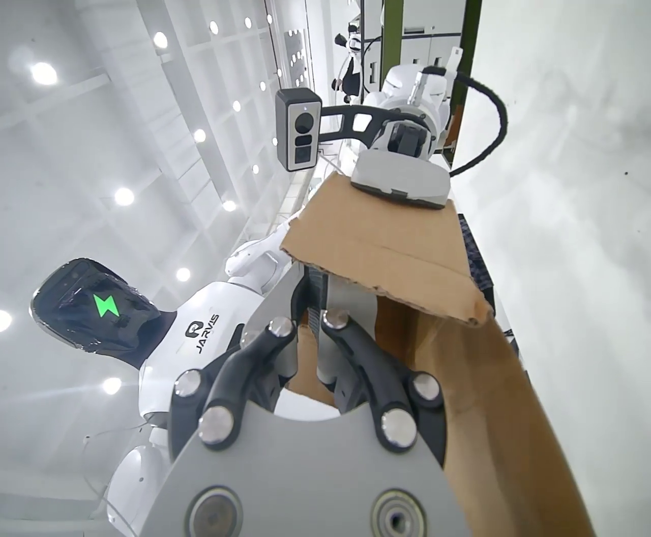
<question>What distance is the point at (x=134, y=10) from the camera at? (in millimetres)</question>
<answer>It's about 3153mm away.</answer>
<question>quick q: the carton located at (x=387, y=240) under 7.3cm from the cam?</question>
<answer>no</answer>
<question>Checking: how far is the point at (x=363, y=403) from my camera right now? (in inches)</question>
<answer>Depth: 2.7in.</answer>
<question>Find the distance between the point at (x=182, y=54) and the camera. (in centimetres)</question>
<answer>Roughly 366.9cm.</answer>
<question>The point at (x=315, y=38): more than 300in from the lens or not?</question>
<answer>no</answer>
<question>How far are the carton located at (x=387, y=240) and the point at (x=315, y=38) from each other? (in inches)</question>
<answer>approx 263.9in</answer>
